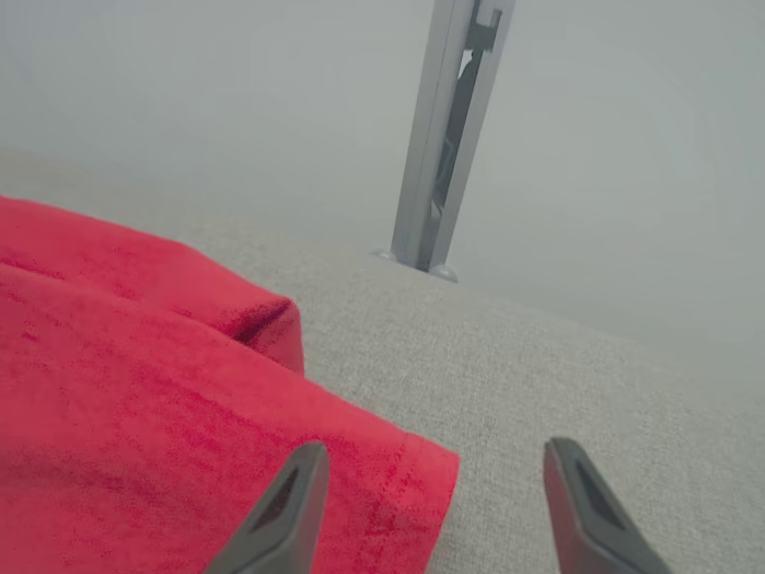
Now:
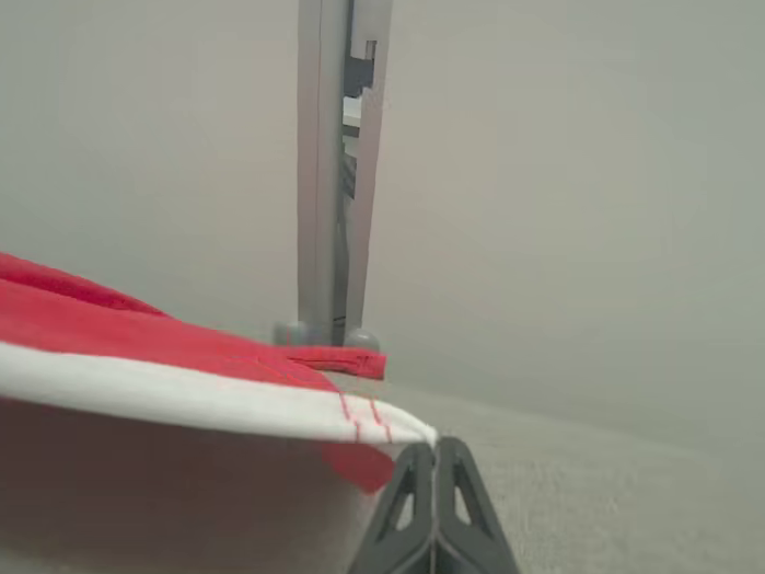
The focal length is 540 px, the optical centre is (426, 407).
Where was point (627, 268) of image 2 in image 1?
[684, 230]
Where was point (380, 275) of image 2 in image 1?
[469, 215]
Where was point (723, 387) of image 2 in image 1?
[750, 342]
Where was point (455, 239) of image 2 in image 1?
[540, 189]
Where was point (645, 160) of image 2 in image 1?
[713, 137]
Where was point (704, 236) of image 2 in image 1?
[753, 208]
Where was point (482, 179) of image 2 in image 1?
[572, 139]
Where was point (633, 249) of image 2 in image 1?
[691, 213]
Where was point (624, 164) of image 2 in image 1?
[695, 139]
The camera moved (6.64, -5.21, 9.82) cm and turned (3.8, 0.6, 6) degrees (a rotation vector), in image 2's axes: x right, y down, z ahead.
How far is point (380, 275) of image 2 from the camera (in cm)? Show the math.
Match in image 1: (469, 215)
Lens distortion: small
With the camera's turn undone = (469, 215) rotated by (-3.8, -0.6, -6) degrees = (444, 251)
Disparity in x = 444 - 380 = 64 px
Pixels from centre = 444 - 426 = 18 px
Depth = (focal length * move right - pixels from centre * move ahead) / disparity = (540 * 6.64 - 18 * 9.82) / 64 = (3585.6 - 176.76) / 64 = 3408.84 / 64 = 53.3 cm
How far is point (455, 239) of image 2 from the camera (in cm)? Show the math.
Match in image 1: (540, 189)
Lens distortion: small
With the camera's turn undone = (540, 189) rotated by (-3.8, -0.6, -6) degrees = (510, 220)
Disparity in x = 510 - 455 = 55 px
Pixels from centre = 510 - 426 = 84 px
Depth = (focal length * move right - pixels from centre * move ahead) / disparity = (540 * 6.64 - 84 * 9.82) / 55 = (3585.6 - 824.88) / 55 = 2760.72 / 55 = 50.2 cm
